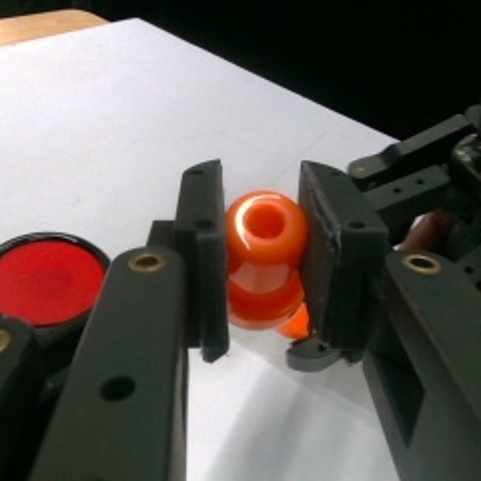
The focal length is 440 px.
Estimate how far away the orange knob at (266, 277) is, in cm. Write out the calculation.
True span: about 3.3 cm
Opposite edges: (266, 191), (266, 327)
Apparent span = 327 - 191 = 136 px
Distance = focal length * true span / apparent span = 440 * 3.3 / 136 = 10.7 cm
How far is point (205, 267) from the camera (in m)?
0.080
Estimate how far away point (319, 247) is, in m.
0.091
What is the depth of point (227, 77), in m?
0.497
